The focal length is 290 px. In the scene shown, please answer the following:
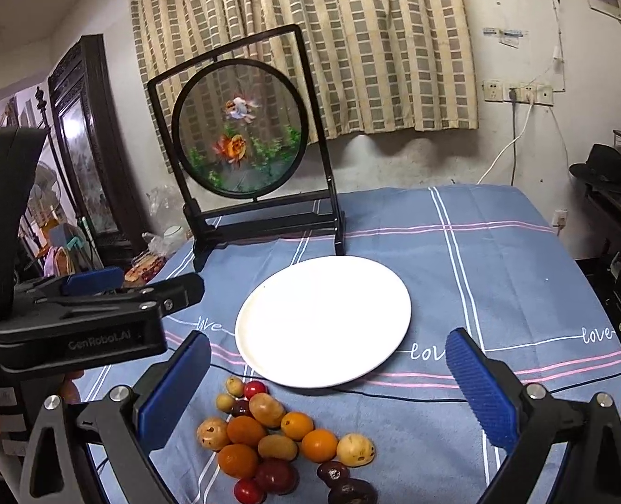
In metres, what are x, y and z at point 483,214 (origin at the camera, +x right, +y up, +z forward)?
(0.367, 0.081, 0.523)

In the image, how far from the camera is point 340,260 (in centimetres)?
49.7

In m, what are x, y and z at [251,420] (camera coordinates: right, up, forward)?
(-0.070, -0.190, 0.278)

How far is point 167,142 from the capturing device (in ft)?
1.804

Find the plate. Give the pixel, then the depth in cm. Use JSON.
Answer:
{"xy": [323, 321], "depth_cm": 42.0}

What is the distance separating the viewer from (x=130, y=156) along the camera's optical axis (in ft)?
4.661

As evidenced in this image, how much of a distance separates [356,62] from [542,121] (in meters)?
0.821

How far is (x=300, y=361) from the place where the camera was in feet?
1.207

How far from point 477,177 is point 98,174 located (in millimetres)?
1982

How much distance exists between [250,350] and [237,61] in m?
0.505

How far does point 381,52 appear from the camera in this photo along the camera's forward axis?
0.808 metres

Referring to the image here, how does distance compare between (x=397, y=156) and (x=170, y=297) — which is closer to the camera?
(x=170, y=297)

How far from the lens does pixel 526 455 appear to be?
3.8cm

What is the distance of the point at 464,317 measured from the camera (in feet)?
1.148

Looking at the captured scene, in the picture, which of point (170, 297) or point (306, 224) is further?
point (306, 224)

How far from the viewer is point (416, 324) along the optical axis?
1.221 feet

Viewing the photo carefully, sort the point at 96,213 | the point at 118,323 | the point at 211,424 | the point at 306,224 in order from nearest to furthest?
the point at 118,323
the point at 211,424
the point at 306,224
the point at 96,213

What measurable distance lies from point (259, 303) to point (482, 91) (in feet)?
3.659
